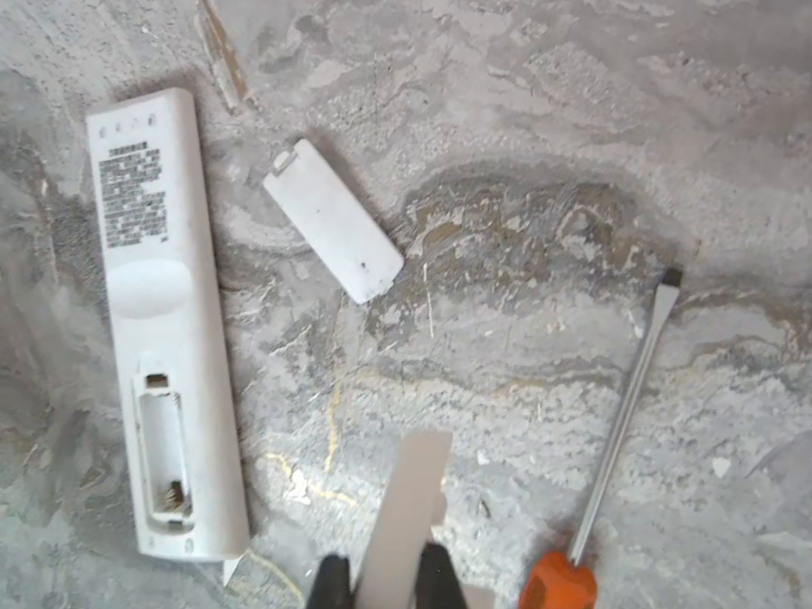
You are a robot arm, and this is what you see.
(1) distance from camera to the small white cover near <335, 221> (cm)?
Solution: Looks like 21.9 cm.
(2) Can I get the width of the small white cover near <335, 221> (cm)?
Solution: My estimate is 2.5 cm.
